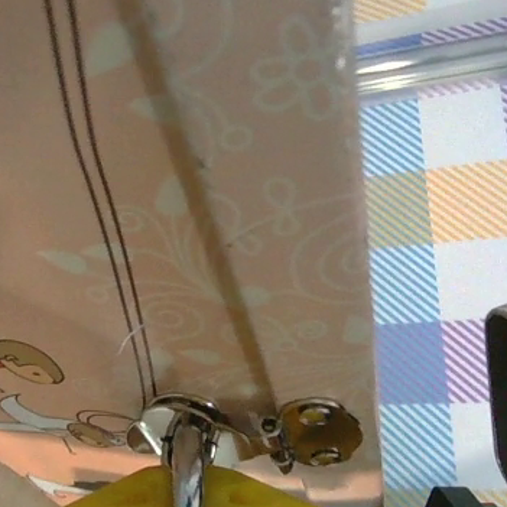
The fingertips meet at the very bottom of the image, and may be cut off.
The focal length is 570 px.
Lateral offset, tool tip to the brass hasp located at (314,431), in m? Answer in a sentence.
For the fingers to line up with the brass hasp located at (314,431), the hand should shift 0.02 meters to the right.

